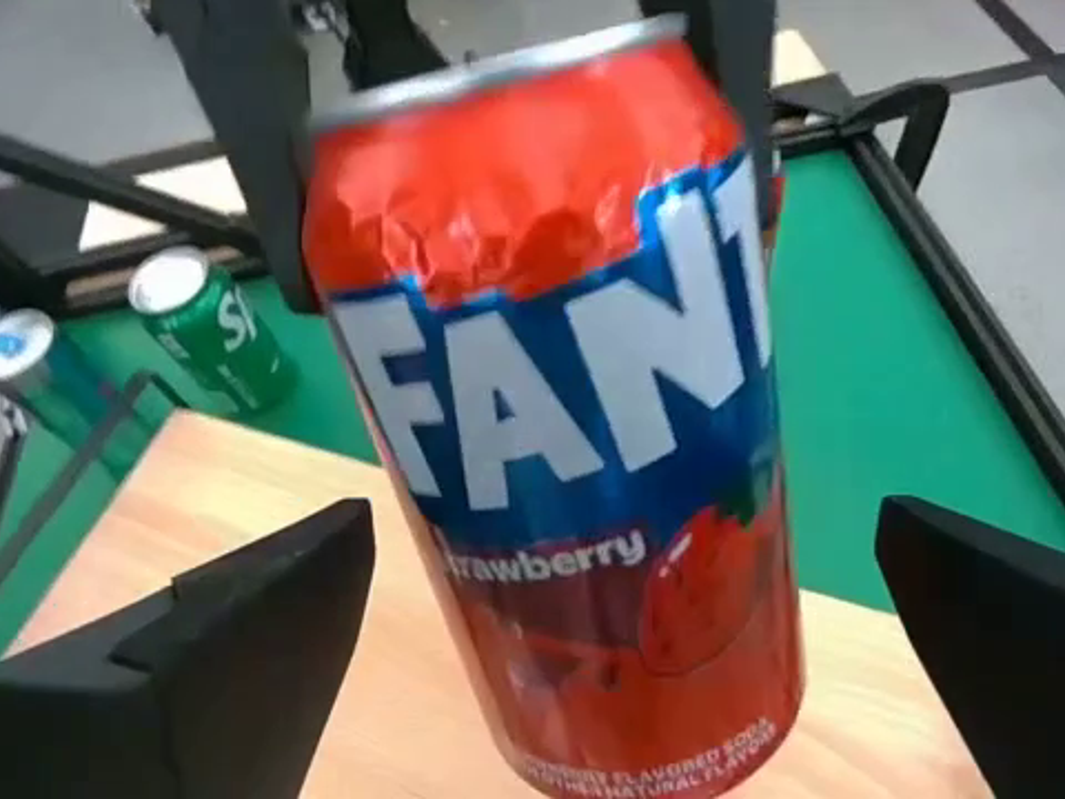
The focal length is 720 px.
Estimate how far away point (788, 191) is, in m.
0.61
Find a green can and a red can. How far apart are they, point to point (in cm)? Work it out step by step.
Green can: at (203, 322), depth ≈ 46.7 cm
Red can: at (533, 234), depth ≈ 8.4 cm
Difference in the image plane ≈ 23.0 cm
Depth difference = 46.7 − 8.4 = 38.3 cm
Distance = √(difference in the image plane² + depth difference²) = √(23.0² + 38.3²) = 44.7 cm
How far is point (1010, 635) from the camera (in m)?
0.08
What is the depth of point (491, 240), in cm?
8.5
